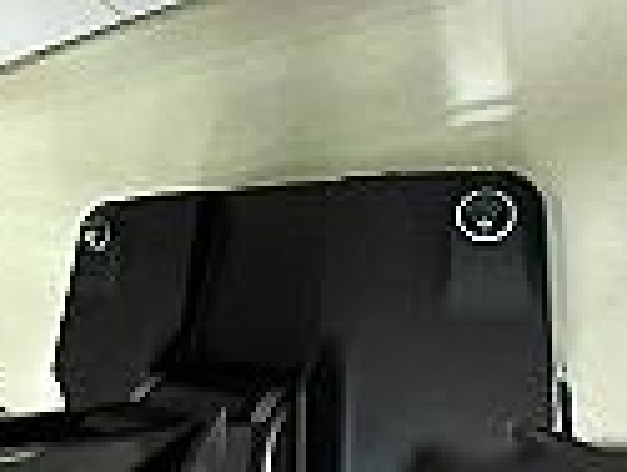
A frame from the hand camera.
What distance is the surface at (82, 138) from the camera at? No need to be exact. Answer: The camera depth at the surface at (82, 138) is 113 cm.
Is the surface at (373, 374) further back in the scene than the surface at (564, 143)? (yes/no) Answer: No
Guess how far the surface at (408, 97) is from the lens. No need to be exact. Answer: The surface at (408, 97) lies at roughly 80 cm from the camera.
